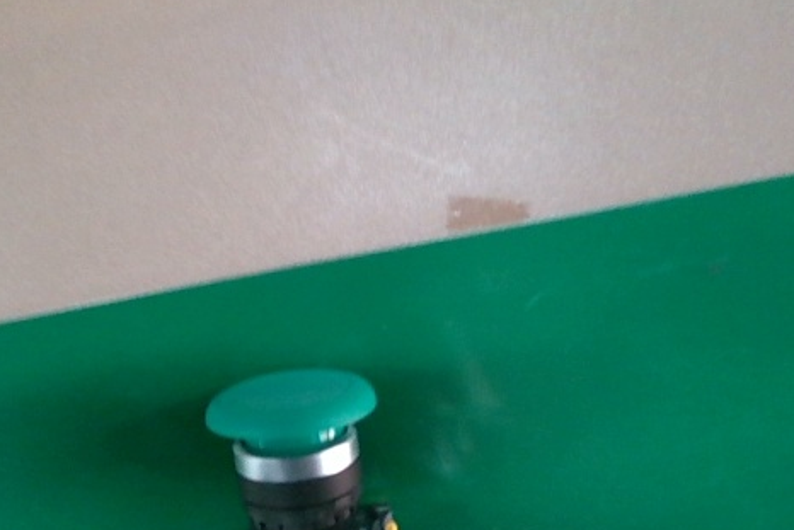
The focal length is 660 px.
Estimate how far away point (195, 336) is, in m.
0.165
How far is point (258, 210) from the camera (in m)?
0.232
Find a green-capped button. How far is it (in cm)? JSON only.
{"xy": [285, 413], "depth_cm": 14.6}
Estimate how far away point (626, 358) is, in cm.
16.8
